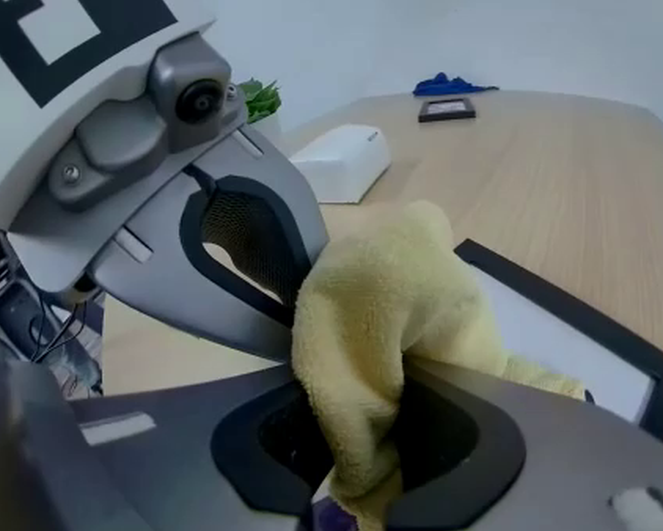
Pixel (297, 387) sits 7.6 centimetres from the camera.
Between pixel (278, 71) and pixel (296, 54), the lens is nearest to pixel (296, 54).
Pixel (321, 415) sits 7.5 centimetres from the camera.
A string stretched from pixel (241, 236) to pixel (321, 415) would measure 9.2 centimetres.
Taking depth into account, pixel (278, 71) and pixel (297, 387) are 142.3 centimetres apart.
